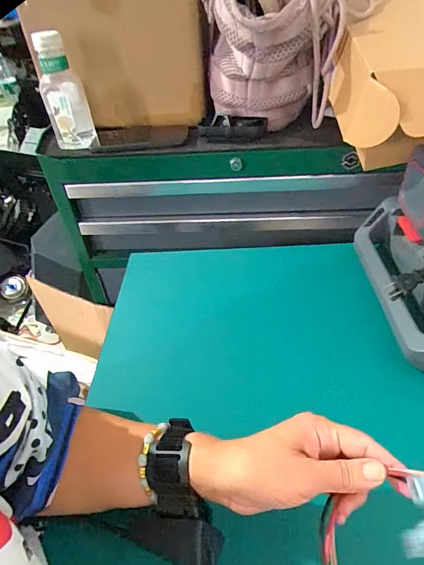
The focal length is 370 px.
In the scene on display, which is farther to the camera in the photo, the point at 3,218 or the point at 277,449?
the point at 3,218

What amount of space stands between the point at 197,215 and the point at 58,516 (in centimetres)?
48.6

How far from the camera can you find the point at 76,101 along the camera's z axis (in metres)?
0.599

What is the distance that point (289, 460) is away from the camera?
25.3cm

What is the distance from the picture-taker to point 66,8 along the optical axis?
0.642 meters

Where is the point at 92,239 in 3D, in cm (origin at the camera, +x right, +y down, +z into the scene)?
(-23.4, -8.4, 71.5)

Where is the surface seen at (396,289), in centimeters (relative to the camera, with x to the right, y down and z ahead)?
(21.7, 0.8, 43.1)

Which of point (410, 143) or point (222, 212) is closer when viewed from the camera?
point (410, 143)

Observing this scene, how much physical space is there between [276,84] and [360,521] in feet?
1.815

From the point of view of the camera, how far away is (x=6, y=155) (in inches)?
60.01

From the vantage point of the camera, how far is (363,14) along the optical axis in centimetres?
49.3

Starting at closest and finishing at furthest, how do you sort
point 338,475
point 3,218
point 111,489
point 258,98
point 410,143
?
point 338,475, point 111,489, point 410,143, point 258,98, point 3,218

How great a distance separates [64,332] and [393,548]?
0.874m

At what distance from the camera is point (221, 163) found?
0.581 meters

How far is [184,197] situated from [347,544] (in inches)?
20.33

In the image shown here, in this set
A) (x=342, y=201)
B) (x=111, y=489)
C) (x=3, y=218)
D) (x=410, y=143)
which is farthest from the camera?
(x=3, y=218)

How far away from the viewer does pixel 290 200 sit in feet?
2.091

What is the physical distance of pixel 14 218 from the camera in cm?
169.2

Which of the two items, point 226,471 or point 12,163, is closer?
point 226,471

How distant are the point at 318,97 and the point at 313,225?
8.12 inches

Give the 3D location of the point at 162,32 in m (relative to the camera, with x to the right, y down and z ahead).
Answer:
(-0.084, -0.425, 0.624)

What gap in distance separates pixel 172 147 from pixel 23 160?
1.177 metres

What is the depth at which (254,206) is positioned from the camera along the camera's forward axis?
652mm
